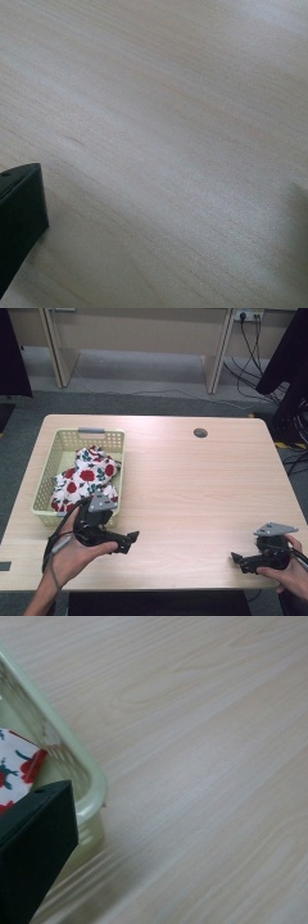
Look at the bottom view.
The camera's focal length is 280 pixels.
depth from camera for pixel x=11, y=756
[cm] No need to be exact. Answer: 22 centimetres
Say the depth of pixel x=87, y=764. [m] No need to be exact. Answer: 0.14 metres
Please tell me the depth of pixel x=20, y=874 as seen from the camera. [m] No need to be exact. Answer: 0.07 metres
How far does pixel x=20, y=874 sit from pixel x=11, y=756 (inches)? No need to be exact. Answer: 7 inches
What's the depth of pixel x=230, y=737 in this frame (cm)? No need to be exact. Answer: 26 centimetres
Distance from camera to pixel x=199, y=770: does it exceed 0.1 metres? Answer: Yes
